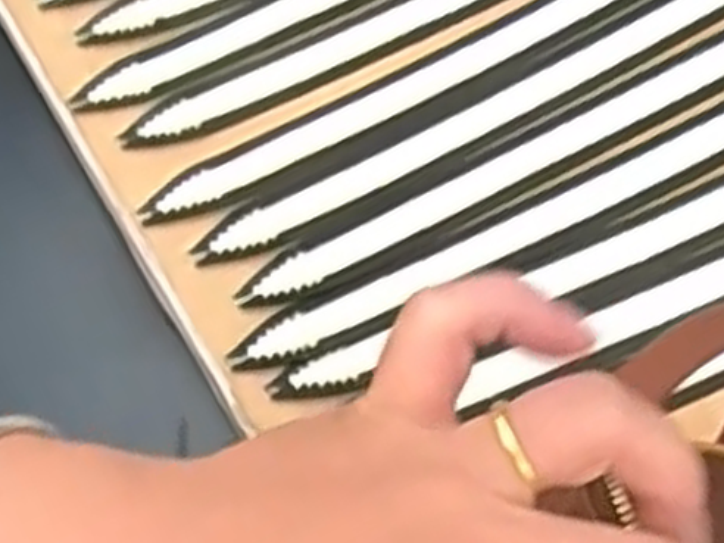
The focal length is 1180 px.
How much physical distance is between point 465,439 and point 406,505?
18 mm

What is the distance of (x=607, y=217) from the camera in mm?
653

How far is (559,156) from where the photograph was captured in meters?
0.674

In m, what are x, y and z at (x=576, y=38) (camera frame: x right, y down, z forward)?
(0.129, -0.139, 0.708)

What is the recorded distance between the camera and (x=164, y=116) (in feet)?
2.278

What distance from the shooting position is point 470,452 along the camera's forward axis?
23.1cm

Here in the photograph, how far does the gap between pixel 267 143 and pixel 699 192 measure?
247mm

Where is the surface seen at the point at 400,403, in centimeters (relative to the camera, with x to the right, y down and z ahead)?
(0.8, 2.7, 24.2)

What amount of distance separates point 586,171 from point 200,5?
0.257 metres

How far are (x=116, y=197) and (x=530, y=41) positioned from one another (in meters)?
0.260

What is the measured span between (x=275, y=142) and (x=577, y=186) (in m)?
0.174

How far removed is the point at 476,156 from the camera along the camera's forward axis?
67.4cm

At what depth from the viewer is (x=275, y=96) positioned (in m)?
0.701

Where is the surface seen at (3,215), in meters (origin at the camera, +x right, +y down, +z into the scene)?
(-0.561, -0.086, 1.901)

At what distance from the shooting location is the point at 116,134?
0.694 m

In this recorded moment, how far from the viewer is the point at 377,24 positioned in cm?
71.9

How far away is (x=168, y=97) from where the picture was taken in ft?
2.298
